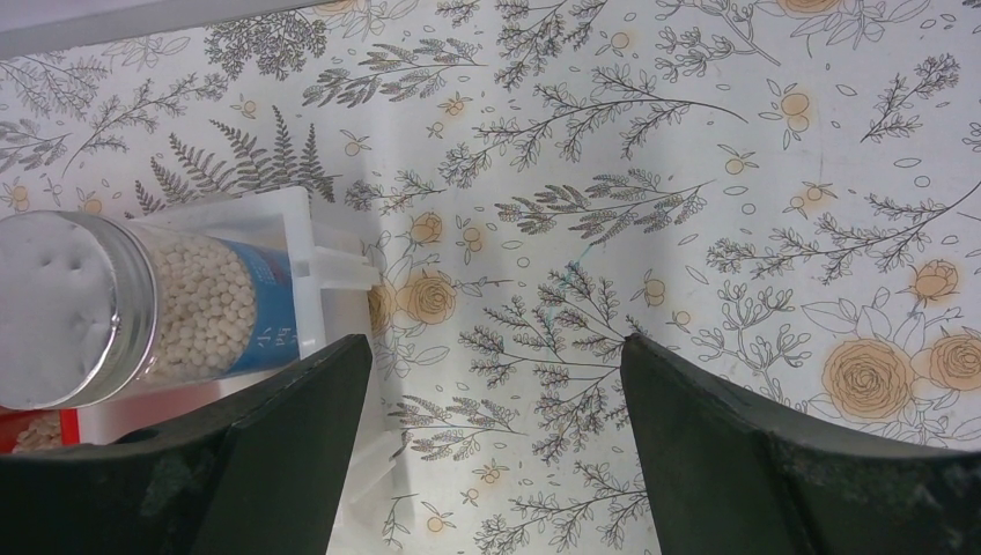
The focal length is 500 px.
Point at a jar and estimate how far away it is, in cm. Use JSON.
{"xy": [145, 306], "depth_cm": 14.2}
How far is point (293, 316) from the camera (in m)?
0.217
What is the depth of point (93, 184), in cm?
31.9
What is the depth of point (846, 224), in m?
0.244
